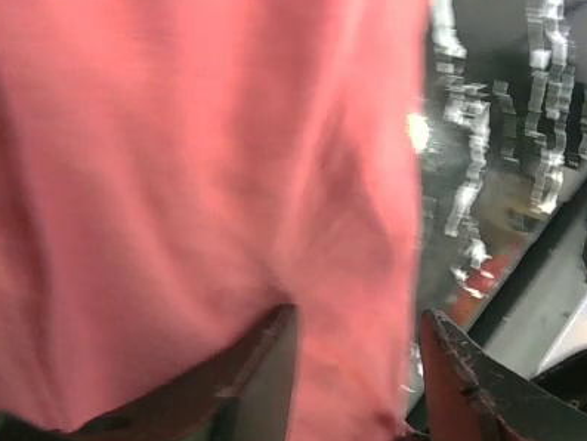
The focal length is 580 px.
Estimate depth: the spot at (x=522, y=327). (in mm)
Around 322 mm

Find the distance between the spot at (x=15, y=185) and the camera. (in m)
Around 0.086 m

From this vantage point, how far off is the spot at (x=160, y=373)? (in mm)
Around 111 mm

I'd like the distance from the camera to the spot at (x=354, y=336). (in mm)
Around 156 mm

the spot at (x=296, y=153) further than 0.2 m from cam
No

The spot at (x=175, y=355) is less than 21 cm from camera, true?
Yes

